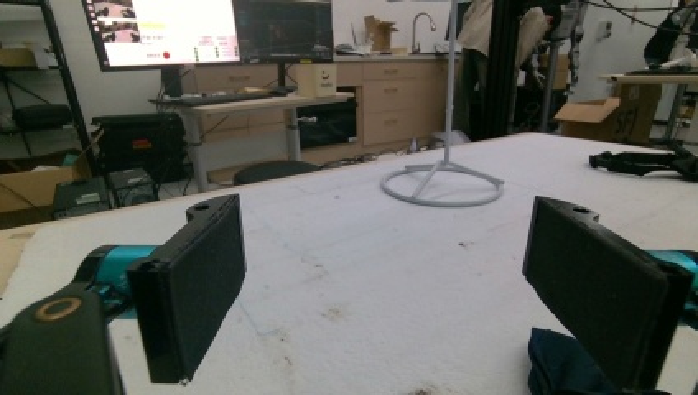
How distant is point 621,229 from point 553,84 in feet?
11.931

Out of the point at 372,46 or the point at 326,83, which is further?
the point at 372,46

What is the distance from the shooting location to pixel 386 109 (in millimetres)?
3178

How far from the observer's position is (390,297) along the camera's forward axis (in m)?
0.221

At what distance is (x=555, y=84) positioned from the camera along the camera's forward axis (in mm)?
3341

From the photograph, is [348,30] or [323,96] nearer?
[323,96]

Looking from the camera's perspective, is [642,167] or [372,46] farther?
[372,46]

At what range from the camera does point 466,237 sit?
294mm

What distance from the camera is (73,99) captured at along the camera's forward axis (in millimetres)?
2218

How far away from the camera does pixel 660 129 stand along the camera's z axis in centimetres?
330.8

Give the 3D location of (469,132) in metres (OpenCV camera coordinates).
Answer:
(0.901, -0.468, 2.626)

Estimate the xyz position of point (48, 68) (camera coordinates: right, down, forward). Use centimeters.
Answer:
(-178.5, -76.2, 211.0)

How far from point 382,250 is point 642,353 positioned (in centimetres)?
21.7

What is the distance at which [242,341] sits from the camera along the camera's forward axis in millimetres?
187

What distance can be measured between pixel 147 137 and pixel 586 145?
2.536 metres

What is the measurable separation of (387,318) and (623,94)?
2.506 meters

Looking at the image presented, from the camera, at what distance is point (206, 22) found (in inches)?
61.90
